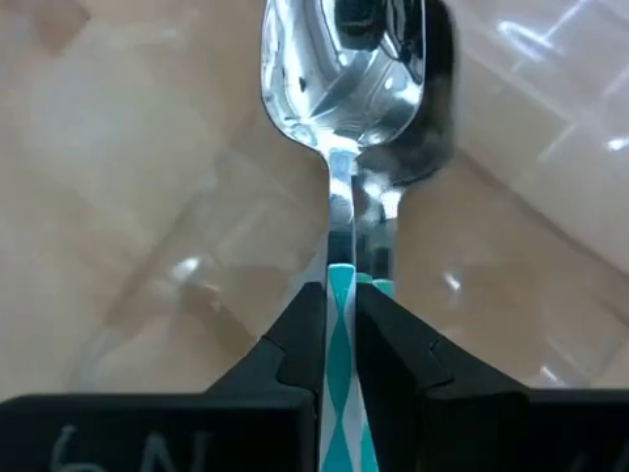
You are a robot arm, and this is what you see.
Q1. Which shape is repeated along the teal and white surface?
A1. Diamond

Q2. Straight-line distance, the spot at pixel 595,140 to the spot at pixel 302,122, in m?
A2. About 0.099 m apart.

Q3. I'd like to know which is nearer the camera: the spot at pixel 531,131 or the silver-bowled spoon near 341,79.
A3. The silver-bowled spoon near 341,79 is nearer the lens.

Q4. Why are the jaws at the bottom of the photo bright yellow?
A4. They are black, not yellow.

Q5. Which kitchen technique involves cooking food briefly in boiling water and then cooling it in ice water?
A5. Blanching

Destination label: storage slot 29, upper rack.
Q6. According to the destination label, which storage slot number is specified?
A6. The label specifies storage slot 29.

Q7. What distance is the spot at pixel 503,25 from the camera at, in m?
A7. Maybe 0.144 m.

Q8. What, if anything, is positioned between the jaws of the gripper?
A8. The gripper is holding shiny metal spoons by their handles.

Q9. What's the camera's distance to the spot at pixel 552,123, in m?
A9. The depth is 0.142 m.

